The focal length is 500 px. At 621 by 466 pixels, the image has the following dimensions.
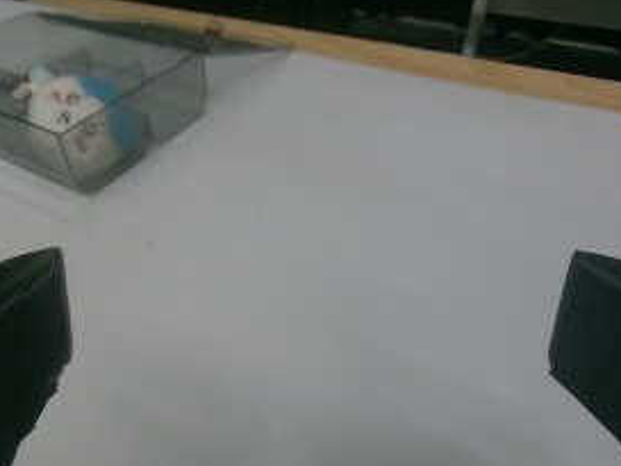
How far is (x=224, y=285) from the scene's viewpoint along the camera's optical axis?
0.756 feet

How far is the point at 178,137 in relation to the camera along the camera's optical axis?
0.325 meters

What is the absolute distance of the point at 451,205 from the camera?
28.0 cm

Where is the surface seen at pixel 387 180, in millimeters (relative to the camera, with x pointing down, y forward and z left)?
(-30, 295, -44)

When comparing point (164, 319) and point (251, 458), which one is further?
point (164, 319)

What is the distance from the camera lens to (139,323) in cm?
21.1

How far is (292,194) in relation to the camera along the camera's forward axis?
0.283m

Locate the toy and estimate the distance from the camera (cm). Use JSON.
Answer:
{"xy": [73, 105], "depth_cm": 27.3}

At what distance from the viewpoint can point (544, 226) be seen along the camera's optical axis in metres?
0.269

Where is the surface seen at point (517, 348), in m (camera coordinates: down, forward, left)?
(0.048, 0.211, -0.084)

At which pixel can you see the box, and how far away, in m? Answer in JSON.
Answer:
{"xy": [153, 87], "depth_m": 0.290}

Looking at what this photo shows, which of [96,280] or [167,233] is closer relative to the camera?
[96,280]

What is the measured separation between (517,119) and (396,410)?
0.243 meters

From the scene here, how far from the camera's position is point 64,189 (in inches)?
11.07

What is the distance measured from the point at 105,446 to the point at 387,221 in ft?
0.562

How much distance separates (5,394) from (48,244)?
8.14 inches

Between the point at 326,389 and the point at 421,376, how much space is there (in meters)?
0.038

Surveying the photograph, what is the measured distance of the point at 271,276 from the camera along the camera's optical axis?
0.773 ft

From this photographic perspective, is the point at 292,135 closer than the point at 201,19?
Yes
